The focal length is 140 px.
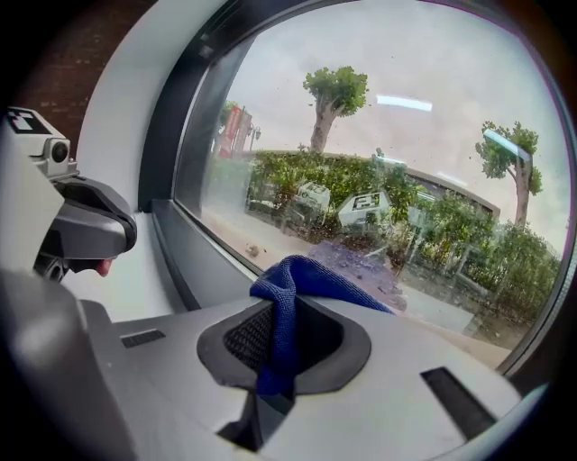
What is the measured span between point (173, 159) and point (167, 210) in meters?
0.203

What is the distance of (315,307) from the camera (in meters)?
0.076

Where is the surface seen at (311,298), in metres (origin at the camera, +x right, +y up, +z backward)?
(0.017, -0.053, -0.093)

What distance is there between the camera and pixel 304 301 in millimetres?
86

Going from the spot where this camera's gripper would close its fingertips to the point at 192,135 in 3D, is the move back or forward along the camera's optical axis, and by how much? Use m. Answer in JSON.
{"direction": "forward", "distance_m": 0.253}

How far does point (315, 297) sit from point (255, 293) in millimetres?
46

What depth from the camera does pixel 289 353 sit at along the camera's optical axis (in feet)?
0.271

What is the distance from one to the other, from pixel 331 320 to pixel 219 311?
61mm

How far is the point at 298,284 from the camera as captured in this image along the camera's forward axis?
4.12 inches

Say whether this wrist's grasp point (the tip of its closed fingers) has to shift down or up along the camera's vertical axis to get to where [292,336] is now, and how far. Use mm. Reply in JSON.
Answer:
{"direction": "down", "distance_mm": 30}

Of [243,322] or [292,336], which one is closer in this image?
[243,322]

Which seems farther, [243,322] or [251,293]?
[251,293]

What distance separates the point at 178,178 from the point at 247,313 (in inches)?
21.84

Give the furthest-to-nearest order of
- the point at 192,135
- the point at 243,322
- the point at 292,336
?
1. the point at 192,135
2. the point at 292,336
3. the point at 243,322

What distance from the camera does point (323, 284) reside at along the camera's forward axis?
0.099 m

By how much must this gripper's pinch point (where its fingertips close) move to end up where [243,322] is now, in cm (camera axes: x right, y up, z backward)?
(-1.5, 0.6, 5.0)

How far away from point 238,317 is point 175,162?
56.6cm

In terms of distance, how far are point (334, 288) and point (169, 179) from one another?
58.7 cm

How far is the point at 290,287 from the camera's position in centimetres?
9.9

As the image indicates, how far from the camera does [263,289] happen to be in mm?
95

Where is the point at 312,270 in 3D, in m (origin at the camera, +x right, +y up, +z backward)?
(0.019, -0.035, -0.105)

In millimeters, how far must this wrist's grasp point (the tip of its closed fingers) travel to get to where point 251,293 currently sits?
24

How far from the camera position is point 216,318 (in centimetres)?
5.6

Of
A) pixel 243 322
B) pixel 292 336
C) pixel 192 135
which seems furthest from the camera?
pixel 192 135

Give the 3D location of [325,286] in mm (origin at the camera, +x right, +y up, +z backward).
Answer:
(29, -46, -98)

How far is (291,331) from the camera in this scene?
8.6 cm
